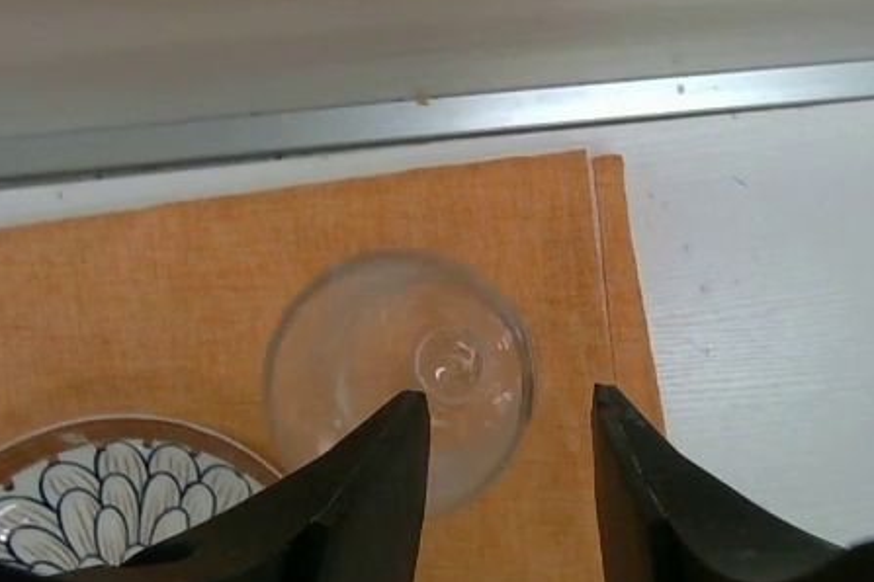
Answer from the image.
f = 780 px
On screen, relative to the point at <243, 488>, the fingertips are higher.
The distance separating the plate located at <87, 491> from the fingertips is 27.8 cm.
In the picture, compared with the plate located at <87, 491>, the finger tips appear higher.
